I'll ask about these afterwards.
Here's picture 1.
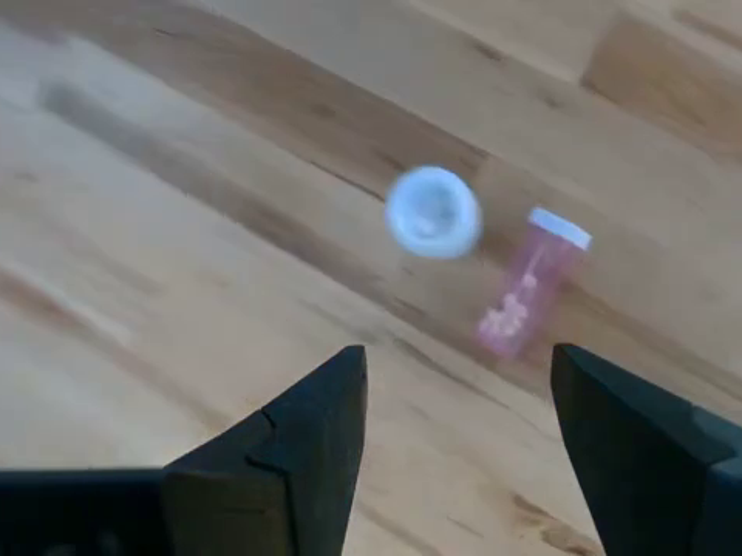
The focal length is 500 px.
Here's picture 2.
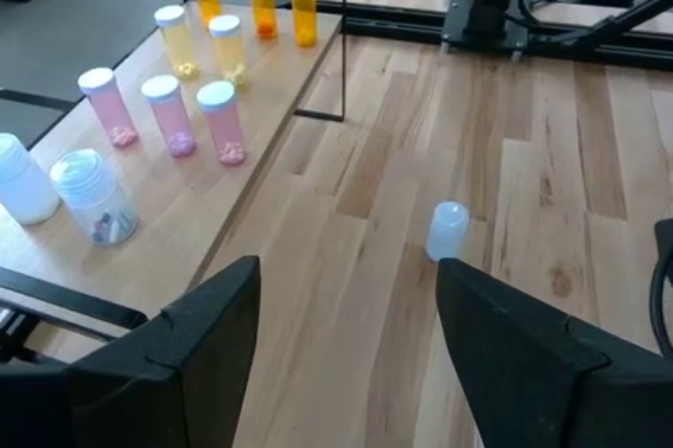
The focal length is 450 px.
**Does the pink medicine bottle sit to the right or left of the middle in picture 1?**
right

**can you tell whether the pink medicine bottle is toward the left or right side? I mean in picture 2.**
left

